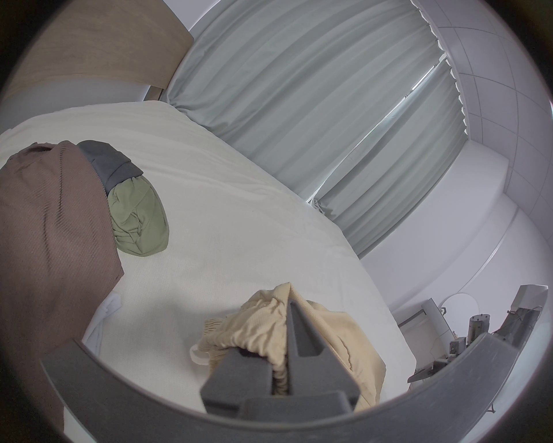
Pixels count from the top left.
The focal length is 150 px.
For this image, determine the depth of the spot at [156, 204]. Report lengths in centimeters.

20.9 centimeters

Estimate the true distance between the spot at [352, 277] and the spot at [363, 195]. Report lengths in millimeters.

1061 millimeters

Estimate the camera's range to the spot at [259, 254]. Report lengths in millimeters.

363 millimeters

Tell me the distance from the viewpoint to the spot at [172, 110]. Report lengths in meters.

0.665 meters

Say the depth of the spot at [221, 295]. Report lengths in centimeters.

21.9 centimeters

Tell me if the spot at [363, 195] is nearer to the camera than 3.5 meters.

yes

